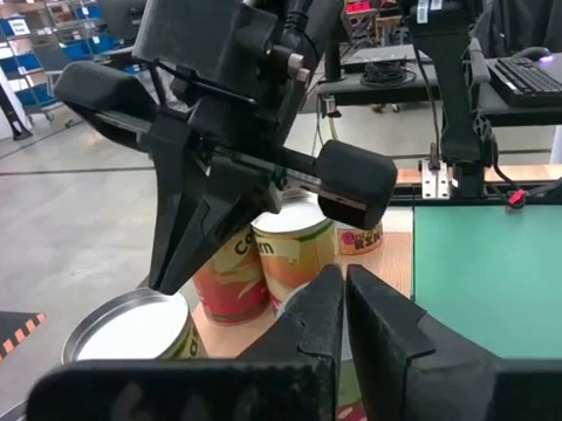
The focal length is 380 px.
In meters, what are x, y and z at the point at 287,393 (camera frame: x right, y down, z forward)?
(0.001, 0.017, 0.035)

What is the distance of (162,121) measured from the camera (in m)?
0.203

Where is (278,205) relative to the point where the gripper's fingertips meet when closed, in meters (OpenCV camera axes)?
(-0.020, -0.023, 0.105)

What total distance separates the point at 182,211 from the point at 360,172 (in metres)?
0.093

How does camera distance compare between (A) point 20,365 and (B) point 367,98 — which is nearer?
(B) point 367,98

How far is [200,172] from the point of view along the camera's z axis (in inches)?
8.28

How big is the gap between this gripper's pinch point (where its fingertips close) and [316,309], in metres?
0.035

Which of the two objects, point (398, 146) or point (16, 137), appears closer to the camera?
point (398, 146)

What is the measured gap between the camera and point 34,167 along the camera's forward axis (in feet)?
13.530

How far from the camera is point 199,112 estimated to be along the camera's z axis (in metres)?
0.196

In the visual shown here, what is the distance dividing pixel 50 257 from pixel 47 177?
1.656m

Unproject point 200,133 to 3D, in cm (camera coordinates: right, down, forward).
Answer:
(-4.0, -3.9, 19.7)

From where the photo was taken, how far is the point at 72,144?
4.630 meters

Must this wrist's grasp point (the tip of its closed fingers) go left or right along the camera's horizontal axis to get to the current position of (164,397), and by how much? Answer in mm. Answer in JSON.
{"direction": "left", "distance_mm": 29}

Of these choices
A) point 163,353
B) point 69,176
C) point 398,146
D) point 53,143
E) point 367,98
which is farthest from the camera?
point 53,143

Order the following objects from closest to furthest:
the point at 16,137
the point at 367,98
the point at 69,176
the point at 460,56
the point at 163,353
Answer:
the point at 163,353 < the point at 460,56 < the point at 367,98 < the point at 69,176 < the point at 16,137

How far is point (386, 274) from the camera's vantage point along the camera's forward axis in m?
0.352

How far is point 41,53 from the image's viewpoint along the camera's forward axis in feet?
16.727

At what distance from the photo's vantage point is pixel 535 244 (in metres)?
0.552

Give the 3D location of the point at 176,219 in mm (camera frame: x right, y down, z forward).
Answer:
(-53, 4, 198)

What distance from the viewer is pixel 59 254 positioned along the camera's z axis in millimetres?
2531

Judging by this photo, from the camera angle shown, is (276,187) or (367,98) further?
(367,98)

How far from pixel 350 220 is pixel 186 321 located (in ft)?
0.354

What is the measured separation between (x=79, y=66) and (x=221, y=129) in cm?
8.7

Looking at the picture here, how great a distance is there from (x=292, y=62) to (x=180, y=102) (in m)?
0.070

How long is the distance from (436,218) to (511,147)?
242.9 centimetres

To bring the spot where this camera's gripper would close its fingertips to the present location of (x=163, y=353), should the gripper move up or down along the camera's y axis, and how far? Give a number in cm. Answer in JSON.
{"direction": "down", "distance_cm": 5.2}
